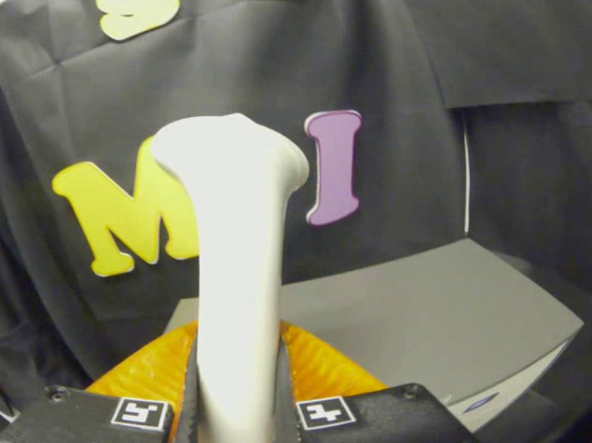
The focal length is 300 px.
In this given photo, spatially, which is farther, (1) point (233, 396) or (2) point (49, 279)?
(2) point (49, 279)

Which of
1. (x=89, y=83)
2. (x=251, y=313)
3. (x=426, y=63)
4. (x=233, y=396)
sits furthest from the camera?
(x=426, y=63)

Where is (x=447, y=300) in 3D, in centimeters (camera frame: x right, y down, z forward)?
(19.5, 11.4, 33.2)

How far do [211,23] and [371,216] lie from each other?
615mm

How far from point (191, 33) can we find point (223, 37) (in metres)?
0.07

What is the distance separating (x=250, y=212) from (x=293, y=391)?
0.282ft

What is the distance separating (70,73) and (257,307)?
2.333 feet

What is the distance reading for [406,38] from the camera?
526 millimetres

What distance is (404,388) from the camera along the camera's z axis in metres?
0.07

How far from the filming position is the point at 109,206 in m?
0.55

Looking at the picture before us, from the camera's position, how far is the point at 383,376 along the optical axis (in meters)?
0.24

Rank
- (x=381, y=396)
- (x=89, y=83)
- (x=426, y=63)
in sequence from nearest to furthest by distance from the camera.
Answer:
1. (x=381, y=396)
2. (x=89, y=83)
3. (x=426, y=63)

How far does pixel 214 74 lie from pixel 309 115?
21.9cm

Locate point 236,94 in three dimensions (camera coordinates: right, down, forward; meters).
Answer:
(-0.111, -0.292, 0.543)

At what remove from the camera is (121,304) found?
62.7cm

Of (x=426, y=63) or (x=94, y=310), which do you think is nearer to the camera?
(x=426, y=63)

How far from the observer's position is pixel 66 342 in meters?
0.25

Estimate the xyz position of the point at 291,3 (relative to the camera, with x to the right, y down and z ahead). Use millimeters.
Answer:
(20, -536, 481)

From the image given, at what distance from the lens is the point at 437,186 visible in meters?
0.66

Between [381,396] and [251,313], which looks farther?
[251,313]

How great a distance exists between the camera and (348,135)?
622mm

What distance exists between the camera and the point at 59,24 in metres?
0.40

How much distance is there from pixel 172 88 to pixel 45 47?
1.346ft
